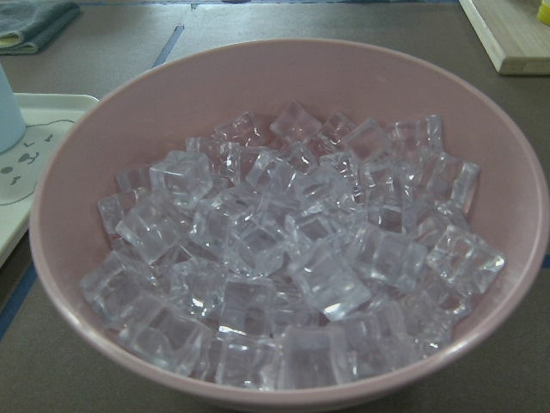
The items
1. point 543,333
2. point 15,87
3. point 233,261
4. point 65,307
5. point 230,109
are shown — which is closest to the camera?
point 65,307

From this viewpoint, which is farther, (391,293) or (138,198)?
(138,198)

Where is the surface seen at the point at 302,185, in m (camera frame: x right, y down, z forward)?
(0.014, -0.012, 0.207)

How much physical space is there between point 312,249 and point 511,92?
0.973 feet

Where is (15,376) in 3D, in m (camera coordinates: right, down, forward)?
(-0.135, 0.087, 0.206)

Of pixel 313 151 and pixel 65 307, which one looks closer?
pixel 65 307

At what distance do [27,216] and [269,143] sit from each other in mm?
172

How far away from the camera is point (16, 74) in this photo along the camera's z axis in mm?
431

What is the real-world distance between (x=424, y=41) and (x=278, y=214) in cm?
33.9

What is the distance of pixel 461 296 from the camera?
0.147 metres

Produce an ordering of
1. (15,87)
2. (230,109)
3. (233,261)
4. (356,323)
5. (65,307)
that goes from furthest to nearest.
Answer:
1. (15,87)
2. (230,109)
3. (233,261)
4. (356,323)
5. (65,307)

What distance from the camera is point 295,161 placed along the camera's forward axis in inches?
8.90

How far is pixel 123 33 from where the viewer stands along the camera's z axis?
19.15 inches

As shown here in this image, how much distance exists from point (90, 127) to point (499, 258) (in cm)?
19.4

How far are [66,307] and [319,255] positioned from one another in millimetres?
95

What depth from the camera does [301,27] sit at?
1.540ft

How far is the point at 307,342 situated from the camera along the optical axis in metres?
0.137

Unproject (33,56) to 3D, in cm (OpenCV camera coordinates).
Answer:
(-27.7, -17.5, 45.7)

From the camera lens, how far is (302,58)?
0.782 feet

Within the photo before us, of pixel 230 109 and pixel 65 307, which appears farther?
pixel 230 109

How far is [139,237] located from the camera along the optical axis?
18.0 cm

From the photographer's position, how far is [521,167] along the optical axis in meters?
0.162

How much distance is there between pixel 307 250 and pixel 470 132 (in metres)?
0.100
